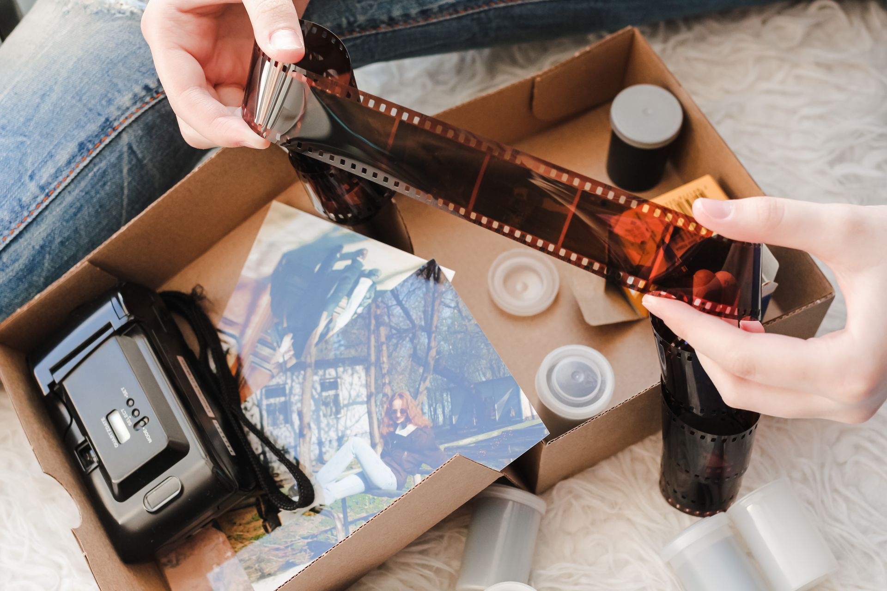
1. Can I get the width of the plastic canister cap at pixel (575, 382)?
3.1 cm
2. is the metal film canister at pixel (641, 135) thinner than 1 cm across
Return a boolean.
False
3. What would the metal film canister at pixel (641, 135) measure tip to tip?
4.7 cm
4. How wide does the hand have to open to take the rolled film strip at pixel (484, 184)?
2.9 cm
